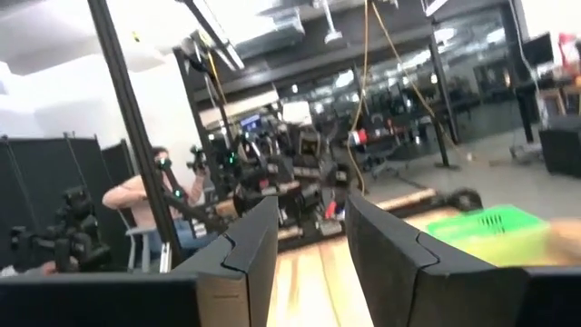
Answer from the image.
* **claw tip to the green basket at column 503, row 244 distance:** 445 millimetres
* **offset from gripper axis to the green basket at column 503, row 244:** right: 297 millimetres; down: 205 millimetres
